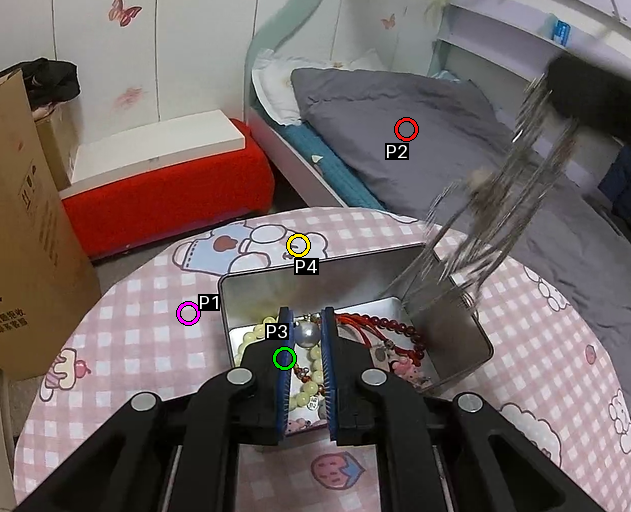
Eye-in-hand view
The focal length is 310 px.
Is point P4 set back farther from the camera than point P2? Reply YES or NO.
NO
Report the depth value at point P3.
9.1 centimetres
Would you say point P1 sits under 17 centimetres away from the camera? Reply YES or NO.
NO
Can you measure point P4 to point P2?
86.4 centimetres
